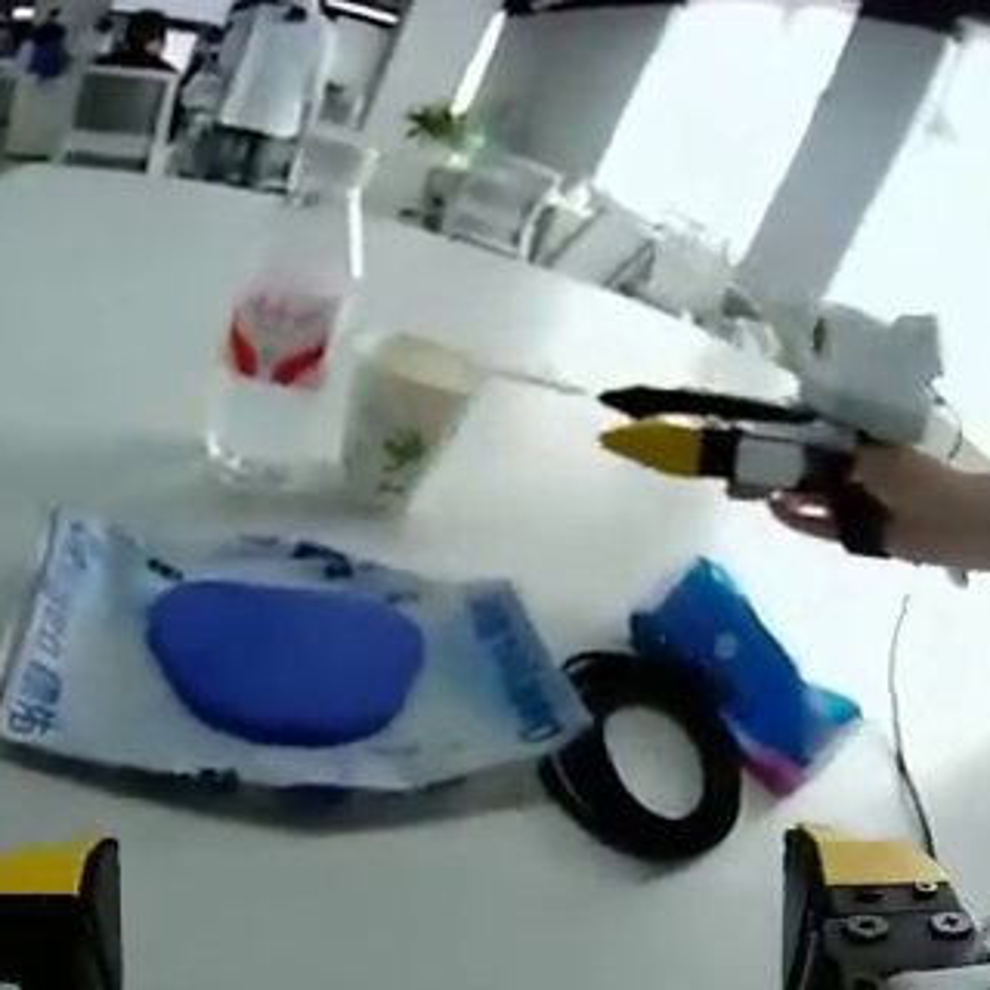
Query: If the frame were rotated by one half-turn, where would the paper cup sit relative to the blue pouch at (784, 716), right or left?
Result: right
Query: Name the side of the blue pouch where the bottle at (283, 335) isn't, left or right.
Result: right
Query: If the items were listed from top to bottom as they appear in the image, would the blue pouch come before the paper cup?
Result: no
